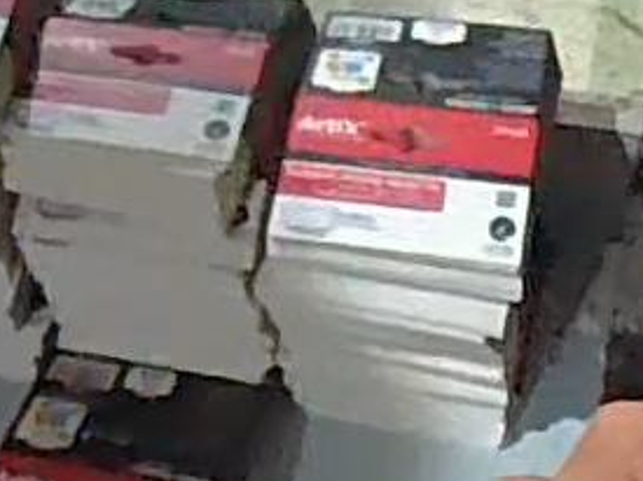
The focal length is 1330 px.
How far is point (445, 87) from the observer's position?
551 millimetres

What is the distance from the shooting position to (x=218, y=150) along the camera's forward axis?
54.3 cm

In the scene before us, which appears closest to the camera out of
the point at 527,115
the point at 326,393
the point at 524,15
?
the point at 527,115

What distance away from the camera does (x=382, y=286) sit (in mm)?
546

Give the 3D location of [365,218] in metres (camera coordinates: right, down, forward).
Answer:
(0.017, -0.009, 0.525)

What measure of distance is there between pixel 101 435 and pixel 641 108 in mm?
294

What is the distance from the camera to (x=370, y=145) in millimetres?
538

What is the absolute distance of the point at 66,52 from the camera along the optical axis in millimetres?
569

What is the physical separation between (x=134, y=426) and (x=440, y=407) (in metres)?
0.138

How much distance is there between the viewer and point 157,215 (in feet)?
1.830

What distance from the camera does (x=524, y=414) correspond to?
62.6 centimetres

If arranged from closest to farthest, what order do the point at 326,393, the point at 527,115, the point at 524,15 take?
the point at 527,115 < the point at 326,393 < the point at 524,15

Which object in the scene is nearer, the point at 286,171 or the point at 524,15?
the point at 286,171

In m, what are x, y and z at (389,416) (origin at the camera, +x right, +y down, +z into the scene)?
(0.031, 0.082, 0.617)

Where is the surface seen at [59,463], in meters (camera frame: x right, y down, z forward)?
(-0.114, 0.097, 0.578)

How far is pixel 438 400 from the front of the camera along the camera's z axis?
0.599m

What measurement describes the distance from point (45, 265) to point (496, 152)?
0.667 feet

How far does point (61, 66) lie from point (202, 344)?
0.139m

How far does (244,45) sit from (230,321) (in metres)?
0.120

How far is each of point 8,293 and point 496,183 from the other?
228 mm

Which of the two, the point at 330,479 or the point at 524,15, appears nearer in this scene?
the point at 330,479

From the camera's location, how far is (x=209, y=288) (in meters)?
0.580
